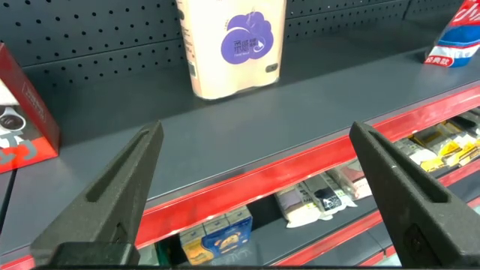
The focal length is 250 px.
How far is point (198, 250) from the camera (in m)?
0.54
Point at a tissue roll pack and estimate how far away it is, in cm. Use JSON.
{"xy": [232, 28], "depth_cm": 33.9}
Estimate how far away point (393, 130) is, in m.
0.38
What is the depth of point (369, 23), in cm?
62.0
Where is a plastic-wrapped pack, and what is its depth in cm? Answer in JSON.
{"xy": [347, 175], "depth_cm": 72.9}
